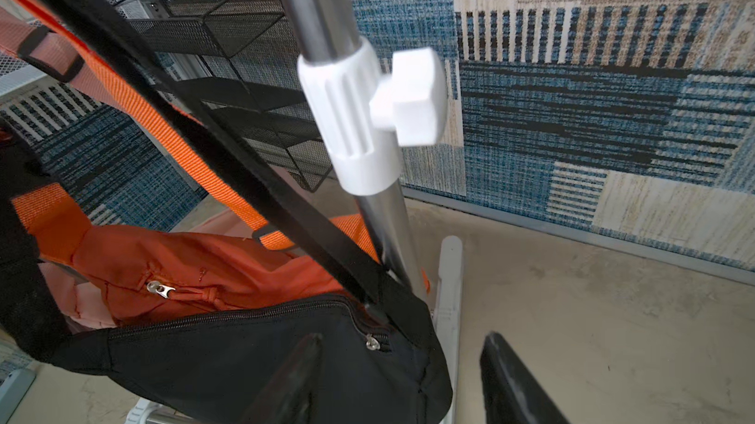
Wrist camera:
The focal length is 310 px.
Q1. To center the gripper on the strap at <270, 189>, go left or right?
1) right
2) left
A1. 2) left

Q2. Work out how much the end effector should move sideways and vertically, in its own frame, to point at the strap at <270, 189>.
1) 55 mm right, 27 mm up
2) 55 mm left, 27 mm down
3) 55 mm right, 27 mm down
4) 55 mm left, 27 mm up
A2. 4) 55 mm left, 27 mm up

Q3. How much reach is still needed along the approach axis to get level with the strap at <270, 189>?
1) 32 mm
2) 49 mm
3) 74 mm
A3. 2) 49 mm

